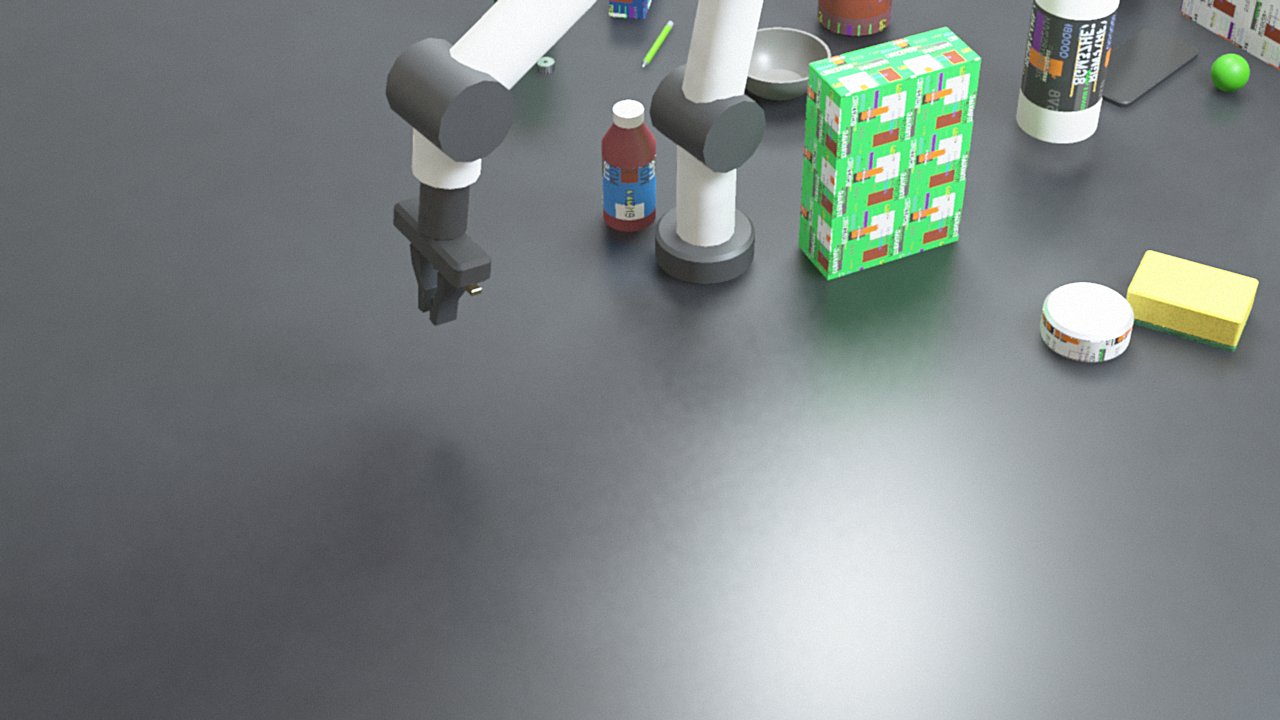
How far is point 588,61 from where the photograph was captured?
2.286 meters

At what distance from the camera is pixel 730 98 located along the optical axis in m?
1.858

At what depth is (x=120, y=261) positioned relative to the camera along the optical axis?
2.008 meters

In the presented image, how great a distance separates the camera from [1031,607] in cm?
165.0

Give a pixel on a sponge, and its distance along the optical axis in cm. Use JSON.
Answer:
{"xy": [1191, 300], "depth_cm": 189.1}

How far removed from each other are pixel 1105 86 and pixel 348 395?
943 millimetres

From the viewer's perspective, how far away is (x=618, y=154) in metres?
1.983

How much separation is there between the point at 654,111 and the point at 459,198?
0.886 feet

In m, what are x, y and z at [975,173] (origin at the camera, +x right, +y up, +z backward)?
(0.358, 0.199, -2.116)

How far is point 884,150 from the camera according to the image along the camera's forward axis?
190.3cm

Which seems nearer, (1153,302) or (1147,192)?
(1153,302)

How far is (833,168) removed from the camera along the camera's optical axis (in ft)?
6.215

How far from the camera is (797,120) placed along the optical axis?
7.195 feet

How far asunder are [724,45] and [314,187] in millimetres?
517

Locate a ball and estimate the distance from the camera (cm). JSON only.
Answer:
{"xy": [1230, 72], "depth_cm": 220.3}

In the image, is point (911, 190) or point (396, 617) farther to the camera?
point (911, 190)

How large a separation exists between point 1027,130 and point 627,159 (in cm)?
47.8

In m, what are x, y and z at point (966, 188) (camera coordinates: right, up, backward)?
(0.345, 0.181, -2.096)

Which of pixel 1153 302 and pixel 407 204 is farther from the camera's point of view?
pixel 1153 302
